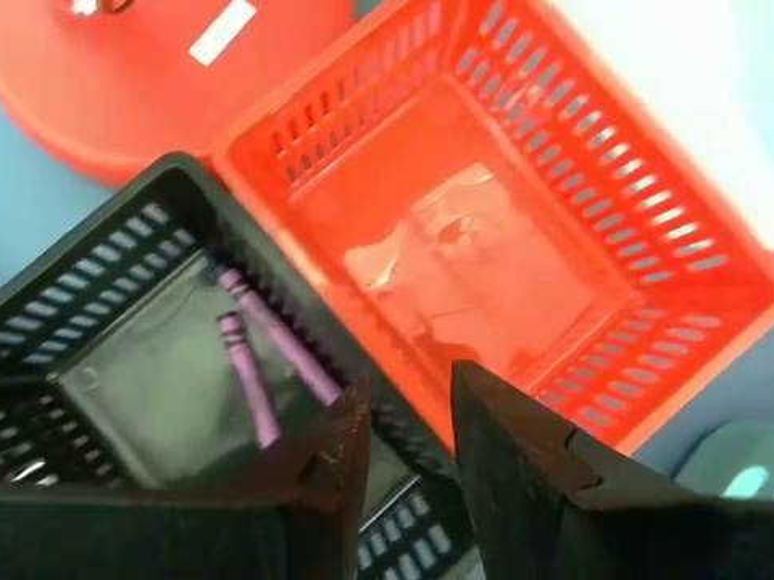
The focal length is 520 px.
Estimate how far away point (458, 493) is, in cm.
18.5
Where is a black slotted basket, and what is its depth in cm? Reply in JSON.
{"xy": [13, 429], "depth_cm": 17.4}
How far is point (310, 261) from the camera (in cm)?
15.4
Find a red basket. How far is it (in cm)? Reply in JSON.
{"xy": [497, 219], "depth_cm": 21.3}
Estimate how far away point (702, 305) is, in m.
0.18
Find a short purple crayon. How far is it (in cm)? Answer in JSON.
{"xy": [233, 324], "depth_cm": 20.3}
